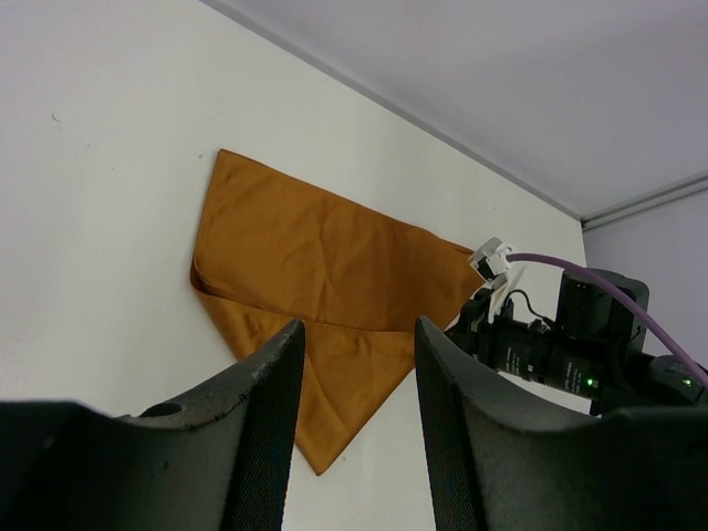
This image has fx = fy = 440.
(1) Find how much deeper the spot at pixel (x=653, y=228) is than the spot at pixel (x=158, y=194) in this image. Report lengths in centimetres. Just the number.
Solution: 43.2
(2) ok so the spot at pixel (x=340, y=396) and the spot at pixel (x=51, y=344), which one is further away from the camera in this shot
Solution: spot at pixel (x=340, y=396)
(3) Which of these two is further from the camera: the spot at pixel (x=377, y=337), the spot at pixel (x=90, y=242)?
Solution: spot at pixel (x=377, y=337)
